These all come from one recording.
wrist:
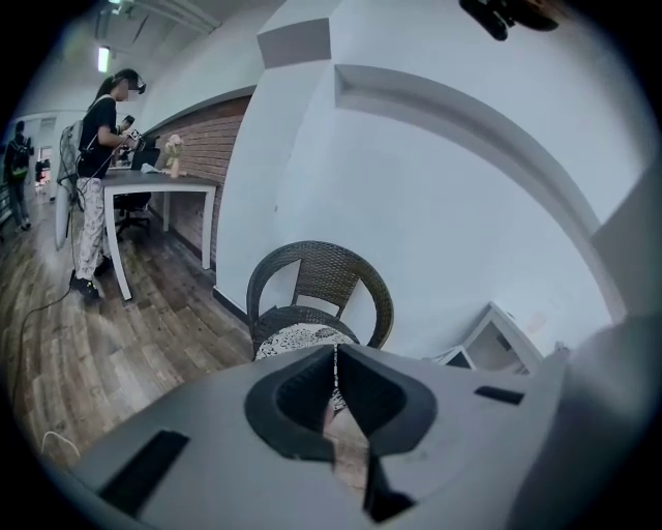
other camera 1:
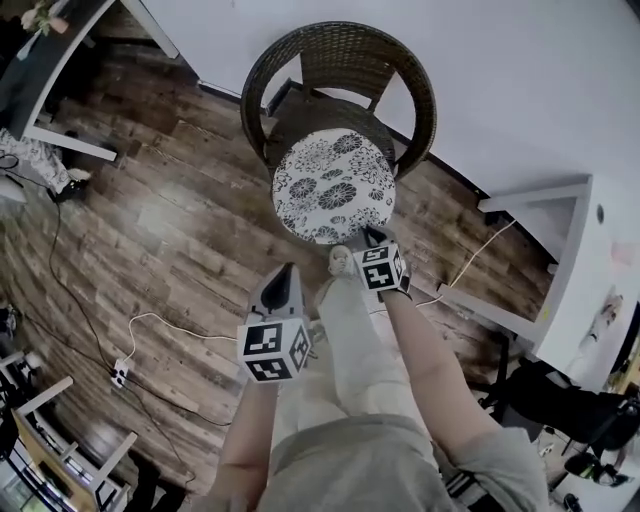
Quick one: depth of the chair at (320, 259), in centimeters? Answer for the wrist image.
Roughly 70.1 cm from the viewpoint.

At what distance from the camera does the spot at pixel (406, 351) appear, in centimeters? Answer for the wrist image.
I'd estimate 81.4 cm.

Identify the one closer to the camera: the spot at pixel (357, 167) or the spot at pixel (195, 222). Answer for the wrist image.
The nearer one is the spot at pixel (357, 167).

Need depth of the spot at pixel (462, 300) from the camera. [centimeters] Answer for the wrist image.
The depth is 64.2 cm.

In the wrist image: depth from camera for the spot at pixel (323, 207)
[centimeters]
74.6 cm or so.

